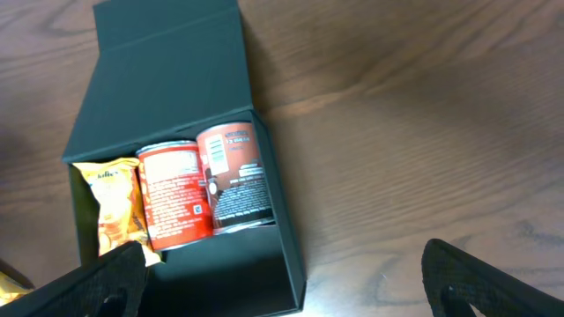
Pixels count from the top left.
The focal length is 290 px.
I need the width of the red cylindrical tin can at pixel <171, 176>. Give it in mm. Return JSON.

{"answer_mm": 58}

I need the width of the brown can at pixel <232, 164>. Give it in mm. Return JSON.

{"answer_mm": 56}

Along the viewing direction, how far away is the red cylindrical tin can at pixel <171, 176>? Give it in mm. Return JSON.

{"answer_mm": 277}

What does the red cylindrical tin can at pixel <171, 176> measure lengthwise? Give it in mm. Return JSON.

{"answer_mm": 99}

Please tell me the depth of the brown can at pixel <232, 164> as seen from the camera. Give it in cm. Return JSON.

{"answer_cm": 26.8}

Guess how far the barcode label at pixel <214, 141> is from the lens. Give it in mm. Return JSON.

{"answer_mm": 275}

